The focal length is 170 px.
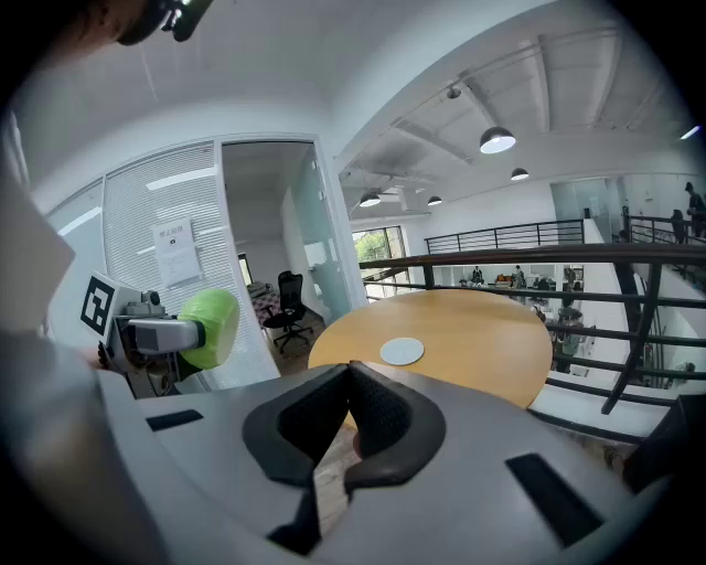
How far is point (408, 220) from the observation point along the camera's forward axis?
7026mm

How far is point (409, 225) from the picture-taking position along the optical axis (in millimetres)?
7047

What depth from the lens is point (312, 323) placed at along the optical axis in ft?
9.71

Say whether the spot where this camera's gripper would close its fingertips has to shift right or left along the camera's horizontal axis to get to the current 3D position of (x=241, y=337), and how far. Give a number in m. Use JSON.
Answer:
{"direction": "left", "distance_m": 0.894}

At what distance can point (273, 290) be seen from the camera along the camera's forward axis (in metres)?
2.94

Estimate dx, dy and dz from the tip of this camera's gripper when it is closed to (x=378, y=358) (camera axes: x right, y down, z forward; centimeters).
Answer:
(10.0, 23.5, 43.8)

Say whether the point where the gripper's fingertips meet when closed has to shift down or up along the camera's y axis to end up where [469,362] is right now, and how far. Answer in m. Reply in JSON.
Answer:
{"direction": "down", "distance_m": 0.202}

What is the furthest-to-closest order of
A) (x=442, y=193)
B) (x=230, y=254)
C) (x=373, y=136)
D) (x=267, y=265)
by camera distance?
(x=442, y=193), (x=267, y=265), (x=373, y=136), (x=230, y=254)

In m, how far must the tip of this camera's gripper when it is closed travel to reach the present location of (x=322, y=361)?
0.58

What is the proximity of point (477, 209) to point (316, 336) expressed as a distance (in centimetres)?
703.4

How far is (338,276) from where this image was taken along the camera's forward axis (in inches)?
70.51

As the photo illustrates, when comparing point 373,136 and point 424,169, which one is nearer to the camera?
point 373,136

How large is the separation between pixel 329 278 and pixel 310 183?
3.773ft

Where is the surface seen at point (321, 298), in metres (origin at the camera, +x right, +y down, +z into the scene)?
(-0.454, 0.323, 2.381)

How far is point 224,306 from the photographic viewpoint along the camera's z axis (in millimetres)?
161

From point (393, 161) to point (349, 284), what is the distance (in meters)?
4.64

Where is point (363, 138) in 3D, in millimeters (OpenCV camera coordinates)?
(106, -1345, 1338)

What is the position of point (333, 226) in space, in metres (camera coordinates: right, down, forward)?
(-0.188, -0.494, 1.602)

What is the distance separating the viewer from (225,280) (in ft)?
3.57

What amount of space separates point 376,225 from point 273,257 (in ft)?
12.92

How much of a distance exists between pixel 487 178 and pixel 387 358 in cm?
725.6

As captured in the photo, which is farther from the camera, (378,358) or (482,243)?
(482,243)

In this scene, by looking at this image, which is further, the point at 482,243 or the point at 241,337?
the point at 482,243

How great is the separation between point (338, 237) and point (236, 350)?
137.3cm

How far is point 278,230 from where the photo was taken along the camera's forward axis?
4170 mm

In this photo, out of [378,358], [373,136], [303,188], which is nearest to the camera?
[378,358]

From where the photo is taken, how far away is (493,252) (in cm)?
76.3
